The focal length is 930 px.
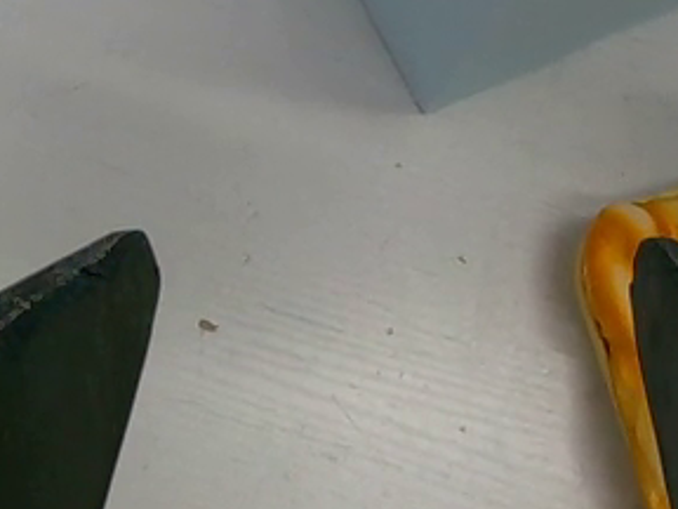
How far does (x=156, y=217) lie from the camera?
1.207 feet

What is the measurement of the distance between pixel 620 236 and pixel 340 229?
0.369 ft

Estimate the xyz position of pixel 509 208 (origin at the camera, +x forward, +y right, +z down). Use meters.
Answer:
(0.394, 0.074, -0.020)

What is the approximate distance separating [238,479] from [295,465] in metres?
0.021

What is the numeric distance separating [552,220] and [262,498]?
164 millimetres

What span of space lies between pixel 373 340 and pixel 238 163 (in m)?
0.089

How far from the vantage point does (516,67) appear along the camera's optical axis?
0.388 meters

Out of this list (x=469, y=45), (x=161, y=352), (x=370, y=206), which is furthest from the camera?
(x=370, y=206)

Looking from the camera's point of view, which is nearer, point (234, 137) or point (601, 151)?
point (234, 137)

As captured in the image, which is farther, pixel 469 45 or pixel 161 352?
pixel 161 352

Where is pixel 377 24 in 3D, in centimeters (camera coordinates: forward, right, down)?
(39.6, 1.7, -10.0)

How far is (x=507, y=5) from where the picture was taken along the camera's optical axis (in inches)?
11.90

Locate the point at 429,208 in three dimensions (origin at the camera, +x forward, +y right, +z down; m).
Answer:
(0.387, 0.038, -0.019)

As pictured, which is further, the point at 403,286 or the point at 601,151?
the point at 601,151

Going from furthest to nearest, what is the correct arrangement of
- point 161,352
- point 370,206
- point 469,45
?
point 370,206 > point 161,352 > point 469,45

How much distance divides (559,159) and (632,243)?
0.059 meters

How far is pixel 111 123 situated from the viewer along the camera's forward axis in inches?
14.68

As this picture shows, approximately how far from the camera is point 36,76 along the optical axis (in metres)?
0.372

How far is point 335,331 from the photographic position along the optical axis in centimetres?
37.0

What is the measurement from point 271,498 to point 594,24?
232 mm

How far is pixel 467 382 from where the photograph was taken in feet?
1.229

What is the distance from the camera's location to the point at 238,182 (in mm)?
377

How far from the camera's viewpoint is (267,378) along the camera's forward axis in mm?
362
